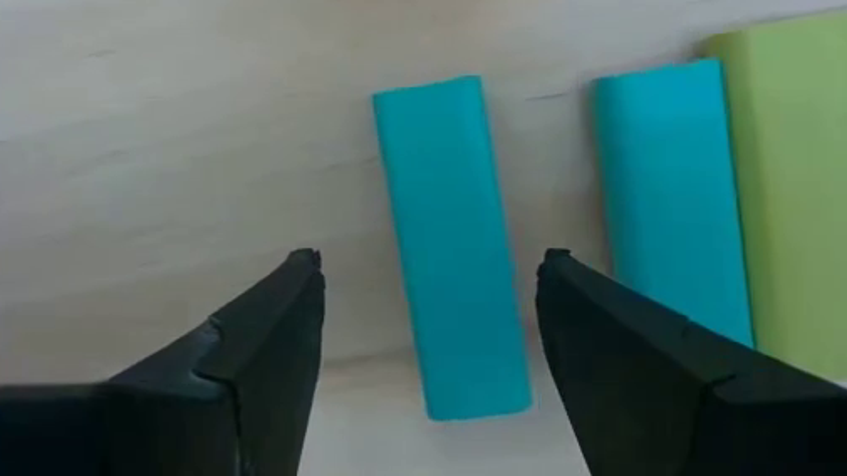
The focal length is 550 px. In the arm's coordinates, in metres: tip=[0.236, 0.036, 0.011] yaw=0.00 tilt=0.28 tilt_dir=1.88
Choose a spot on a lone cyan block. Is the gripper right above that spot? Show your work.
Lone cyan block: at (452, 248)
Going straight down, the gripper lands at: (432, 259)
Error right in the image ≈ 0.004 m
Error up in the image ≈ 0.003 m
Image right, in the arm's axes = (cos(yaw), sin(yaw)) = (cos(0.00), sin(0.00)) = (1.000, 0.000)
Image up, in the arm's axes = (-sin(yaw), cos(yaw)) = (0.000, 1.000)
Move = error right × image right + error up × image up = 0.004 × (1.000, 0.000) + 0.003 × (0.000, 1.000) = (0.004, 0.003) m
New position = tip + move = (0.236, 0.036) + (0.004, 0.003) = (0.240, 0.039) m
Distance to move = √(0.004² + 0.003²) = 0.005 m
Lined up (within 0.02 m)? 0.005 < 0.02, so yes
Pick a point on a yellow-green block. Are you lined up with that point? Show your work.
Yellow-green block: at (797, 191)
Going straight down, the gripper lands at: (432, 259)
Error right in the image ≈ 0.075 m
Error up in the image ≈ 0.016 m
Image right, in the arm's axes = (cos(yaw), sin(yaw)) = (cos(0.00), sin(0.00)) = (1.000, 0.000)
Image up, in the arm's axes = (-sin(yaw), cos(yaw)) = (0.000, 1.000)
Move = error right × image right + error up × image up = 0.075 × (1.000, 0.000) + 0.016 × (0.000, 1.000) = (0.075, 0.016) m
New position = tip + move = (0.236, 0.036) + (0.075, 0.016) = (0.311, 0.052) m
Distance to move = √(0.075² + 0.016²) = 0.077 m
Lined up (within 0.02 m)? 0.077 ≥ 0.02, so no
